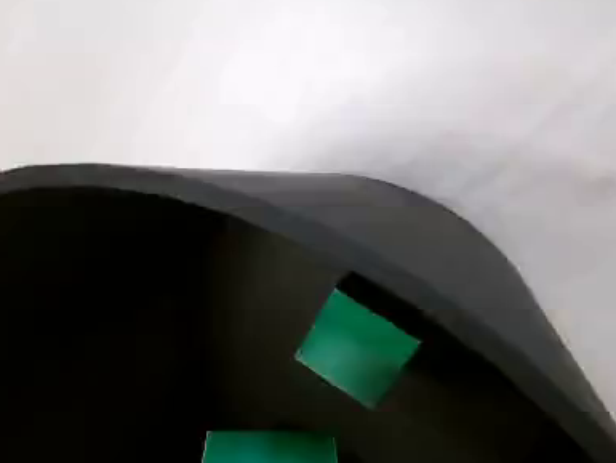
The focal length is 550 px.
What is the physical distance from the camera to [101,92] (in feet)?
0.458

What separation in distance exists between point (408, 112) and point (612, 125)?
0.111ft

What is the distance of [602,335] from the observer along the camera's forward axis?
0.397 ft

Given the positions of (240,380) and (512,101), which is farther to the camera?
(240,380)

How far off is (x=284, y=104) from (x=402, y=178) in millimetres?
30

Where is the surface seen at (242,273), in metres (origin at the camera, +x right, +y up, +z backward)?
(-0.017, -0.011, -0.147)

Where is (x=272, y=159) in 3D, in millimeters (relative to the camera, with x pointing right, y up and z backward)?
(-8, 17, -131)

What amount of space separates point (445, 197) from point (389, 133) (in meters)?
0.017

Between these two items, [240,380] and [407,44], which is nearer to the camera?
[407,44]

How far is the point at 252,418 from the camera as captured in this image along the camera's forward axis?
15.7cm

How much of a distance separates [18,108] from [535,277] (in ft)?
0.443

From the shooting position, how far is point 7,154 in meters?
0.154

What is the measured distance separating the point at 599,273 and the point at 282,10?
0.265 feet

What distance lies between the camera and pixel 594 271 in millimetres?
118

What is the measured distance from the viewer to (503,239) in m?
0.122

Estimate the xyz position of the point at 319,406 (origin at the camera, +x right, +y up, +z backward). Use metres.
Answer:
(0.003, -0.047, -0.149)

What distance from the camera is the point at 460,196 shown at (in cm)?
12.2

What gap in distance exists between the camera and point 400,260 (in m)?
0.045

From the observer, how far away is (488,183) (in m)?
0.120
